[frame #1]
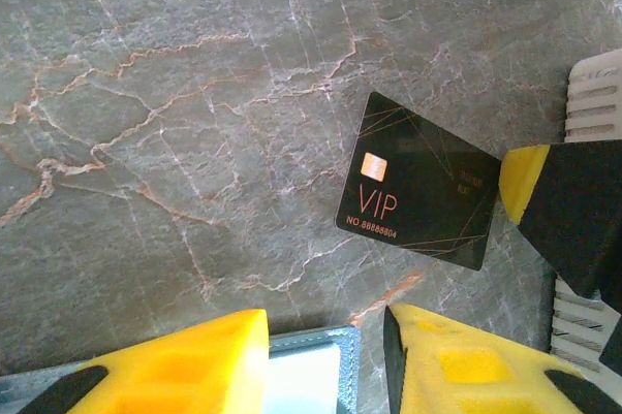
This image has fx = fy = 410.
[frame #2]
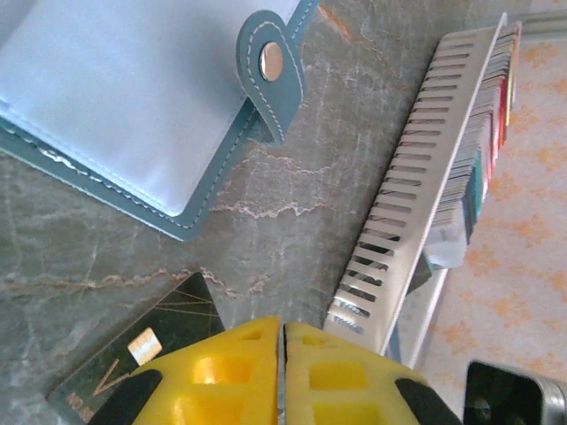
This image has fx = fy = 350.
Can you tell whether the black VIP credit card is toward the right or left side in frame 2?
Left
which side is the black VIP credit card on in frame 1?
Right
